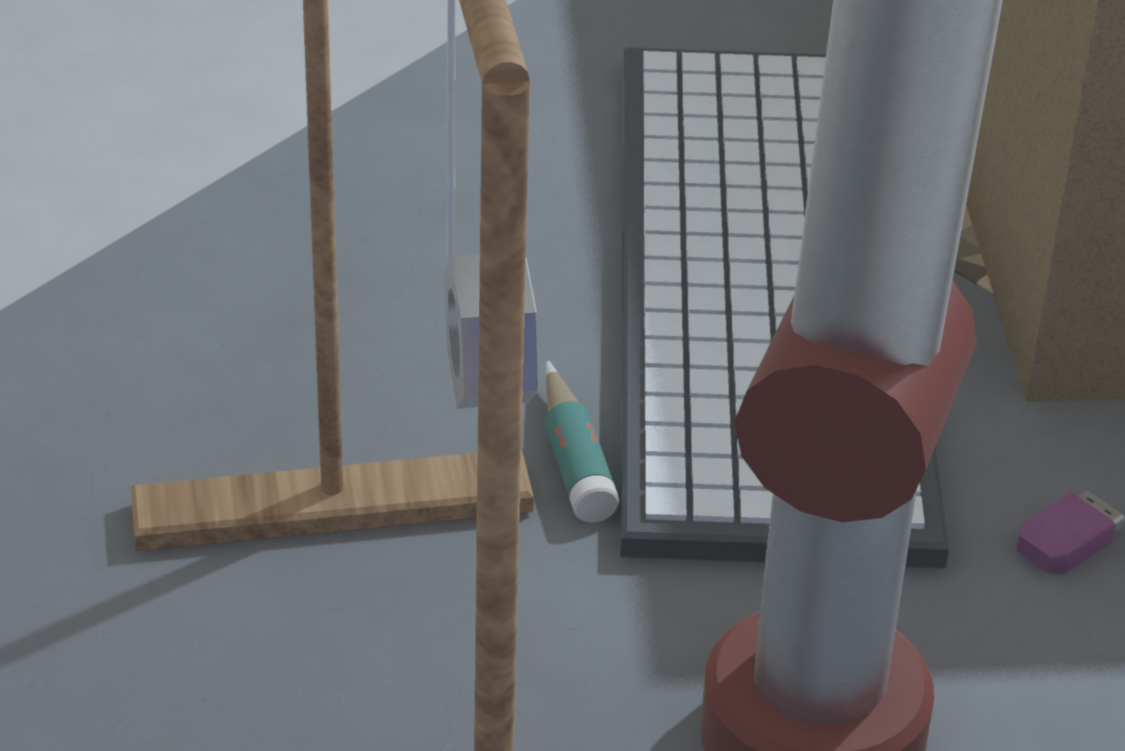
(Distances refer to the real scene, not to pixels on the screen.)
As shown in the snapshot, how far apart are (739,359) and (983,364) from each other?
0.112 m

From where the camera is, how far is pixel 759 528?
1077 millimetres

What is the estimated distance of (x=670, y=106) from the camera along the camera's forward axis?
1301 millimetres

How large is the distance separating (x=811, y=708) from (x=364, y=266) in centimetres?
35.8

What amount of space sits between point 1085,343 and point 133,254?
426mm

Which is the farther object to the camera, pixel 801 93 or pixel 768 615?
pixel 801 93

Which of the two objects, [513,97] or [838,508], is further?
[838,508]

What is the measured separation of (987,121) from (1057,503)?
21.2 cm

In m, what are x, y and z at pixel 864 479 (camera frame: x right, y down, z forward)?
(0.098, 0.034, 0.876)

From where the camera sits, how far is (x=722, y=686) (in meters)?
0.980

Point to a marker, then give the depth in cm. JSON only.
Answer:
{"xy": [578, 452], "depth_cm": 110.2}

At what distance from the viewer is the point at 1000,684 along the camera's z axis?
3.391ft

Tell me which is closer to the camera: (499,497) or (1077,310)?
(499,497)

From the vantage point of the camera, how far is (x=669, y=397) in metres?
1.133

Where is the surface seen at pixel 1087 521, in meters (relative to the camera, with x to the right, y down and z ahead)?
(0.211, 0.059, 1.088)

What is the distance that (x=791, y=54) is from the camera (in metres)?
1.345

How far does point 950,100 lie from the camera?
79.8 centimetres

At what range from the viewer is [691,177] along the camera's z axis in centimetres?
125.7
